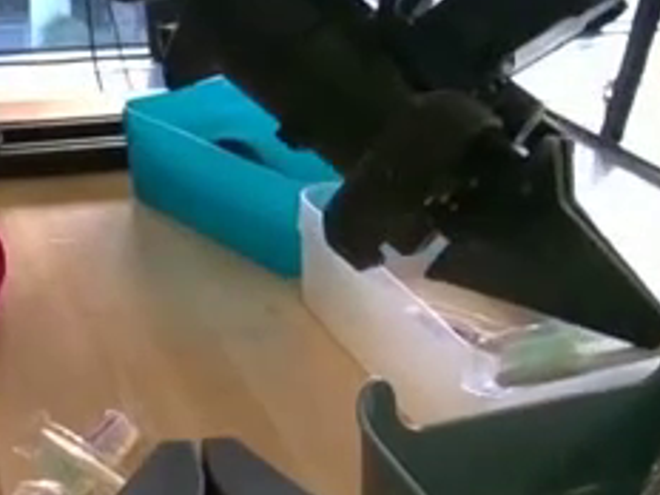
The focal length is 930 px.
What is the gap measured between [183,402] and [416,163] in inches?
8.92

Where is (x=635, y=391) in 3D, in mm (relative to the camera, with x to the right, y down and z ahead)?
(126, 62, 428)

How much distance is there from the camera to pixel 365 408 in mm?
337

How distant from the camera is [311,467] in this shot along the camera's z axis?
1.386ft

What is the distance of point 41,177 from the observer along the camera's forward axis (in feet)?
2.214

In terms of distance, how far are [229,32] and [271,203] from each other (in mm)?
221

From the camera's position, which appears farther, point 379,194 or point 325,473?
point 325,473

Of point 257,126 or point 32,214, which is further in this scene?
point 257,126

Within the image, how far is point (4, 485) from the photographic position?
1.238 feet

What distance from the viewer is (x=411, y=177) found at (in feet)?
0.894

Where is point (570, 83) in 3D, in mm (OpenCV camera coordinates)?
(860, -603, 3773)

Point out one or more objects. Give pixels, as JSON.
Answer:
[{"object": "clear bin", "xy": [405, 320]}]

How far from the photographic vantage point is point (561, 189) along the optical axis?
32.1 centimetres

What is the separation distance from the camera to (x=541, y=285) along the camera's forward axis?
33.5cm

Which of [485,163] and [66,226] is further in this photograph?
[66,226]

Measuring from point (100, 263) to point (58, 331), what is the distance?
83 millimetres

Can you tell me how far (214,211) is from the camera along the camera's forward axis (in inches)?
23.77

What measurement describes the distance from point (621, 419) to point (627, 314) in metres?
0.111
